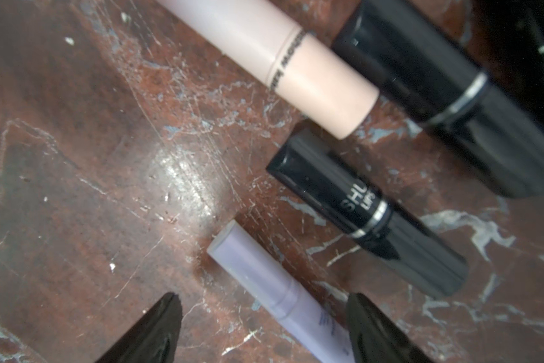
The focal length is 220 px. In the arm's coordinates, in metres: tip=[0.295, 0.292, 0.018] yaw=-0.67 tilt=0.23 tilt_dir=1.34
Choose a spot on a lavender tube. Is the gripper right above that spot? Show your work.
Lavender tube: pixel (251, 267)
Spot straight below the gripper: (263, 301)
Gap right in the image ≈ -0.006 m
Gap up in the image ≈ 0.017 m
Image right, in the arm's axes = (cos(yaw), sin(yaw)) = (cos(-0.67), sin(-0.67)) = (0.784, -0.621)
Image up, in the arm's axes = (-sin(yaw), cos(yaw)) = (0.621, 0.784)
Move = gap right × image right + gap up × image up = -0.006 × (0.784, -0.621) + 0.017 × (0.621, 0.784) = (0.006, 0.017) m
New position = tip + move = (0.295, 0.292) + (0.006, 0.017) = (0.301, 0.309) m
Distance to move = √(0.006² + 0.017²) = 0.018 m
Lined up (within 0.02 m)? 0.018 < 0.02, so yes
